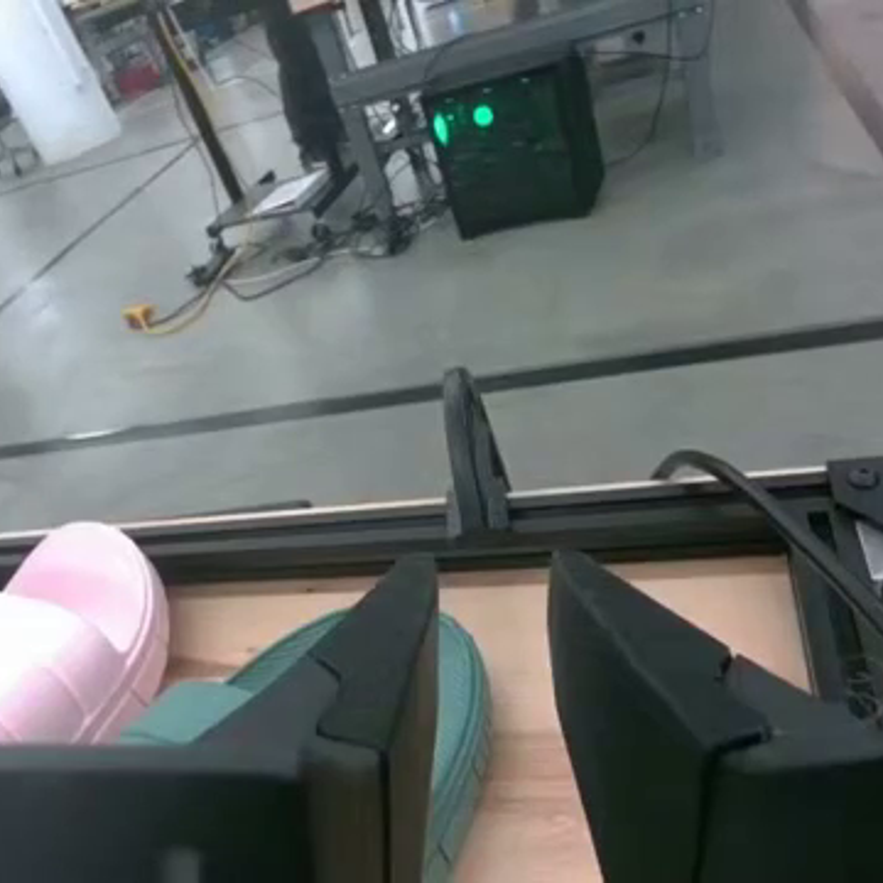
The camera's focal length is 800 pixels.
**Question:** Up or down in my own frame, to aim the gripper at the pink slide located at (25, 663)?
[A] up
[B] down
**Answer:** [B] down

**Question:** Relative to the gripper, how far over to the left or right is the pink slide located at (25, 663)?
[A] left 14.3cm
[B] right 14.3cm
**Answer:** [A] left 14.3cm

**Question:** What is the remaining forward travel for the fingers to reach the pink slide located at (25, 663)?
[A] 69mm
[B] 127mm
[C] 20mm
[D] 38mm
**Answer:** [B] 127mm

